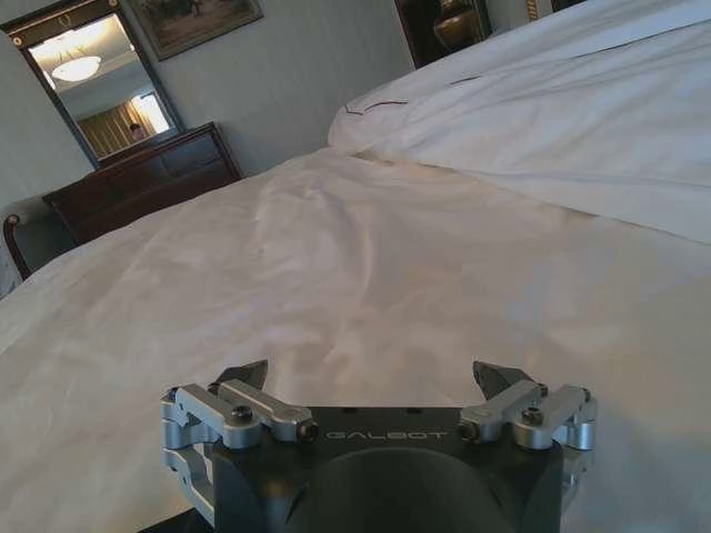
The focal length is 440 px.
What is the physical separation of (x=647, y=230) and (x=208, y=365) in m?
0.337

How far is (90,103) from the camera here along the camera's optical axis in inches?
116.41

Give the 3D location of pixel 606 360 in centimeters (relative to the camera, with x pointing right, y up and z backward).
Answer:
(11.9, -4.2, -20.1)

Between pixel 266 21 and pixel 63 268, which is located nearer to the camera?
pixel 63 268

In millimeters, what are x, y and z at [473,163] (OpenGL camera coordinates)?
(138, 119, -485)

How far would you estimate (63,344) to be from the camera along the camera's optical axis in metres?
0.530

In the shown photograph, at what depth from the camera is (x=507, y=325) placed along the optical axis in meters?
0.250

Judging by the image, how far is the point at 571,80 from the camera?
0.394 meters

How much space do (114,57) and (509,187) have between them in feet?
10.848

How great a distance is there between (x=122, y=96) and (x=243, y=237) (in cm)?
294.9

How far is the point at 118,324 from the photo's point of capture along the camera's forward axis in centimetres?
52.0

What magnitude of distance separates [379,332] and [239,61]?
3.289 meters

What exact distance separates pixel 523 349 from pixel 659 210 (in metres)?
0.131

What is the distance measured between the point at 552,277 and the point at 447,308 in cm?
6.9

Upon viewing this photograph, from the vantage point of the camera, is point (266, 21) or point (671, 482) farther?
point (266, 21)

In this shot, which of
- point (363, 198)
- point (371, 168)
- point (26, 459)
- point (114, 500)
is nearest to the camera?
point (114, 500)

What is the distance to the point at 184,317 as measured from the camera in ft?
1.539

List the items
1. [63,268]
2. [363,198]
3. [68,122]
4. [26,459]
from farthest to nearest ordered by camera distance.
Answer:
[68,122], [63,268], [363,198], [26,459]

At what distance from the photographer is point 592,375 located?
0.644 feet

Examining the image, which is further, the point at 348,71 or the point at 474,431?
the point at 348,71

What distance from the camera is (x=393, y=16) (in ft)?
10.507

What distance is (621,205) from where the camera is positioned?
0.965 feet

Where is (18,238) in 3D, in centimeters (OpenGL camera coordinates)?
(-192.7, 18.5, -251.0)
